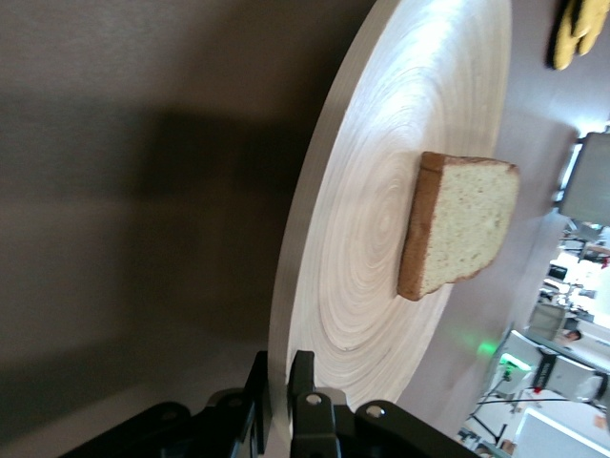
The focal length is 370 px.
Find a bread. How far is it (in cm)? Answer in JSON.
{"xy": [462, 224], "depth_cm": 27.8}
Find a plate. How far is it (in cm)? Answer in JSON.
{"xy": [362, 239], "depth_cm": 22.5}
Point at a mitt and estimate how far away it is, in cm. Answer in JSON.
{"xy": [576, 33], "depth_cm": 47.5}
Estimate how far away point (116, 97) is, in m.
0.117
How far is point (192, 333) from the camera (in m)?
0.173
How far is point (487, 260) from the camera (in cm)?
33.1
